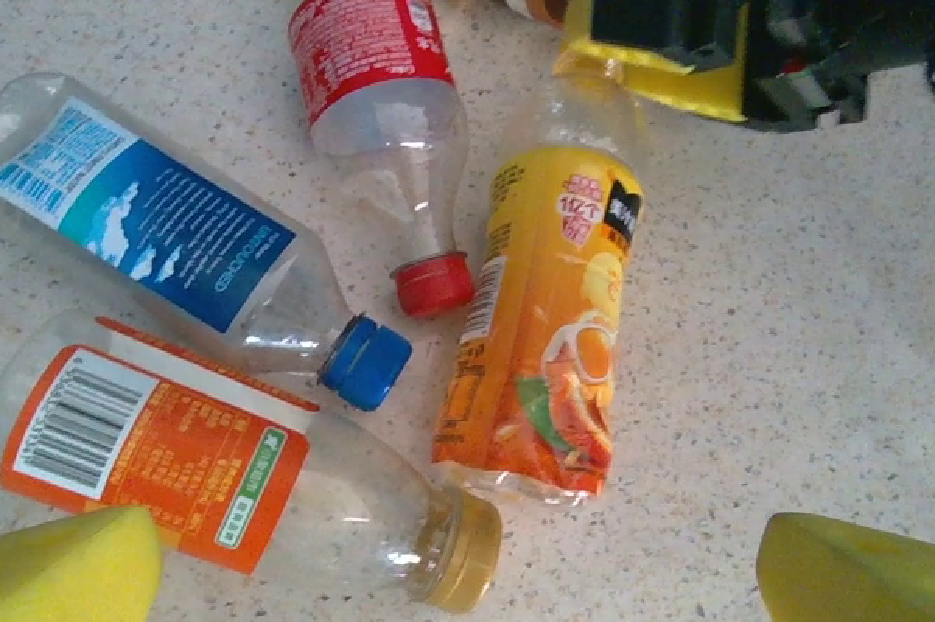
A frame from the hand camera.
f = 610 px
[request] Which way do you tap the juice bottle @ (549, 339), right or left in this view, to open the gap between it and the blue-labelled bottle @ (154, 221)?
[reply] right
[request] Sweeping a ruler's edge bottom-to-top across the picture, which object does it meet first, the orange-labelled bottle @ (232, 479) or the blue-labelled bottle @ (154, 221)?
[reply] the orange-labelled bottle
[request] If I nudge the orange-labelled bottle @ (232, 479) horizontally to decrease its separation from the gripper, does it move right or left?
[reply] right
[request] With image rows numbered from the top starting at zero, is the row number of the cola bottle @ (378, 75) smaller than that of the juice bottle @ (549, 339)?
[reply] yes
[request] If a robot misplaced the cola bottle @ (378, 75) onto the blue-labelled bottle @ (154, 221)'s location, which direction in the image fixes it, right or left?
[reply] right
